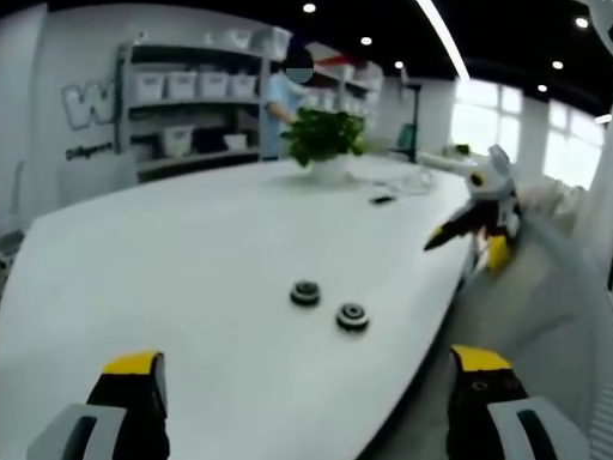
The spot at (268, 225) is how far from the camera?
Roughly 23.6 inches.
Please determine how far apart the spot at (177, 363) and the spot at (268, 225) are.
Roughly 15.9 inches.
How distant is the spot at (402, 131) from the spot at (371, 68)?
Roughly 110.1 inches.
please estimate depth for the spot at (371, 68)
Roughly 152.9 inches.
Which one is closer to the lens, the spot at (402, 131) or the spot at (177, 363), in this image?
The spot at (177, 363).
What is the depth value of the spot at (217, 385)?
Roughly 8.5 inches.
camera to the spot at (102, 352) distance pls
Roughly 8.4 inches.
